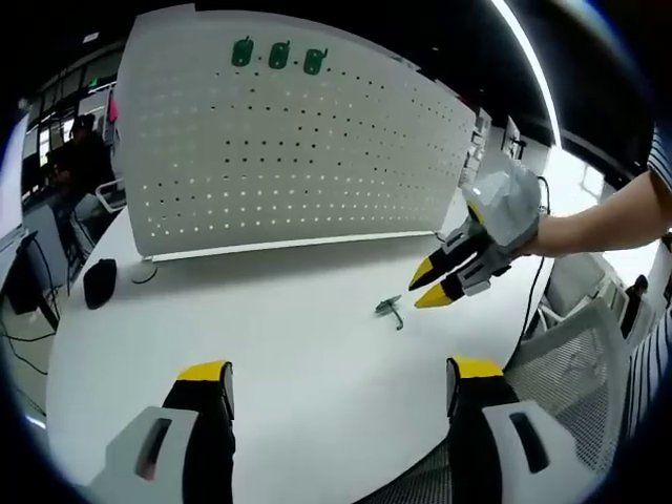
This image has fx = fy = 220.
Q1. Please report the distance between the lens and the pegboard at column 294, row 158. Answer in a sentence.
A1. The distance between the lens and the pegboard at column 294, row 158 is 30.8 cm.

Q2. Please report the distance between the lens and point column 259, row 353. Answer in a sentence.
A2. The distance between the lens and point column 259, row 353 is 20.9 cm.

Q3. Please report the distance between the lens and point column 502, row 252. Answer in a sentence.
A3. The distance between the lens and point column 502, row 252 is 18.5 cm.

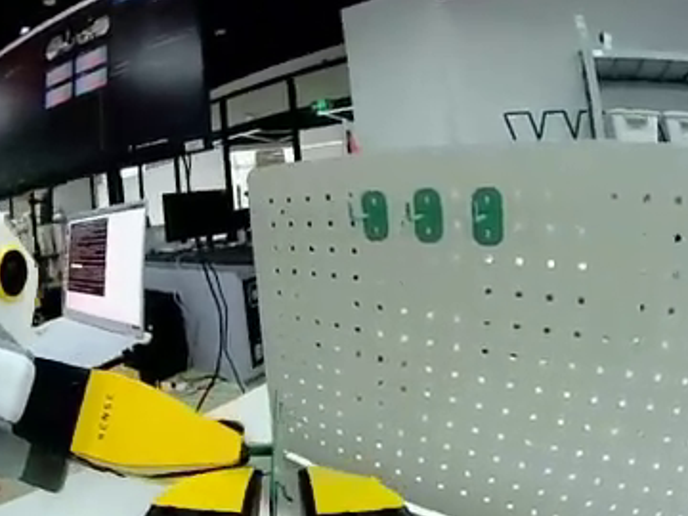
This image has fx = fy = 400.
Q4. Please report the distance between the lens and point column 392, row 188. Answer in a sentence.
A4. The distance between the lens and point column 392, row 188 is 34.6 cm.

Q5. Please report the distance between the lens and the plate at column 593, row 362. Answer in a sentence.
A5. The distance between the lens and the plate at column 593, row 362 is 26.4 cm.

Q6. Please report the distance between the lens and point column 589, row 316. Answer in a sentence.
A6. The distance between the lens and point column 589, row 316 is 26.3 cm.

